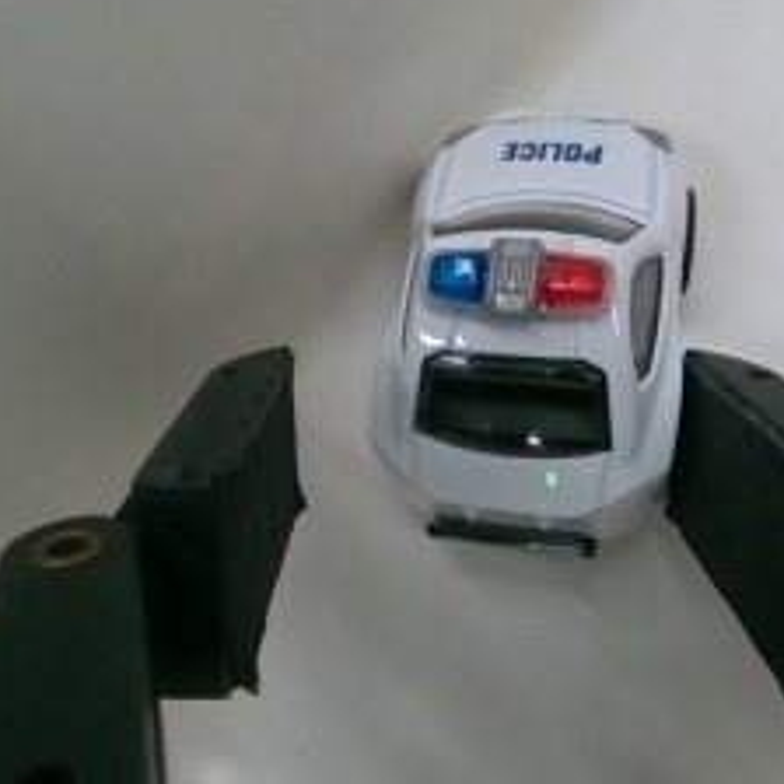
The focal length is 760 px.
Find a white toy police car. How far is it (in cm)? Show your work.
Position in the image: (530, 358)
Opposite edges: (399, 309), (680, 346)
Size in pixels = √((680 - 399)² + (346 - 309)²) = 283 px
True size ≈ 3.3 cm
Depth = focal length · true size / size in pixels = 760 · 3.3 / 283 = 8.9 cm
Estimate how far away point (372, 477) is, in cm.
12.6
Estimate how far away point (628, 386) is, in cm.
8.4
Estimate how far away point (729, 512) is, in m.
0.08
